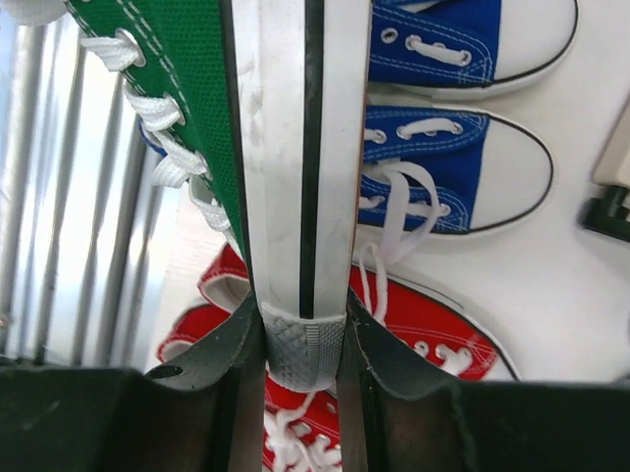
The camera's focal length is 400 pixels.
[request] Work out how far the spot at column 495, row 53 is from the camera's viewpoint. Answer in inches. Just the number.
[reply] 9
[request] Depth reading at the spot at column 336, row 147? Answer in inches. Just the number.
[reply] 3
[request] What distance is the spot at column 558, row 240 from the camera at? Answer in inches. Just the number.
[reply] 12
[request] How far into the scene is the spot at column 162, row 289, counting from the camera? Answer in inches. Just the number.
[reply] 12
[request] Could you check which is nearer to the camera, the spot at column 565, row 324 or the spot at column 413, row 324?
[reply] spot at column 413, row 324
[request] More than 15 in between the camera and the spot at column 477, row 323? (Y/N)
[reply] N
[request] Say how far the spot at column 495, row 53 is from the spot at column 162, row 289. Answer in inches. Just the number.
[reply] 11
